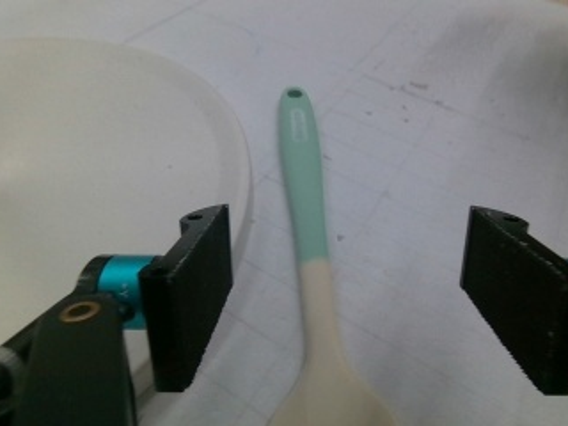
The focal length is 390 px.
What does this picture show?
A spoon-like utensil with a mint-green handle and a cream lower part lies on a marked white surface beside a round, pale dish, seen between two black gripper jaws.
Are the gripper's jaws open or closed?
The gripper's jaws are open, with a wide gap between them.
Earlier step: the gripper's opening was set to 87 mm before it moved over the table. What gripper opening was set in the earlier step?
87 mm
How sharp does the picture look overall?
Slightly soft and grainy
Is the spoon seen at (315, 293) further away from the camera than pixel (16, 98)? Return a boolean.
false
